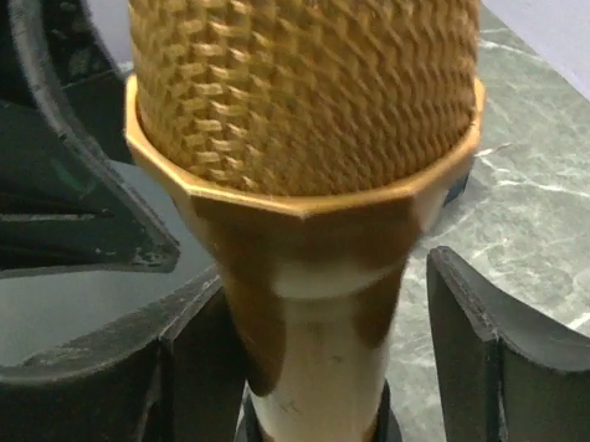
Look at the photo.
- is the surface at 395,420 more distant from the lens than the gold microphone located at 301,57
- yep
